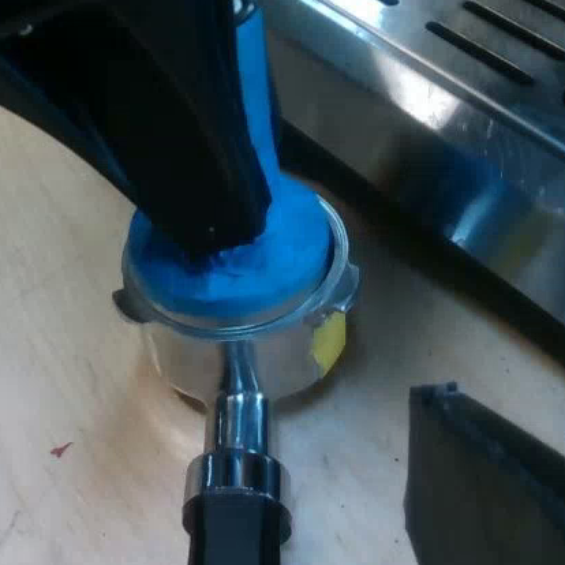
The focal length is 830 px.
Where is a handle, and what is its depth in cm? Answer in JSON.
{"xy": [238, 530], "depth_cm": 18.8}
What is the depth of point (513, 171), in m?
0.211
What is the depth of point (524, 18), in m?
0.242
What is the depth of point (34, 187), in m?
0.296
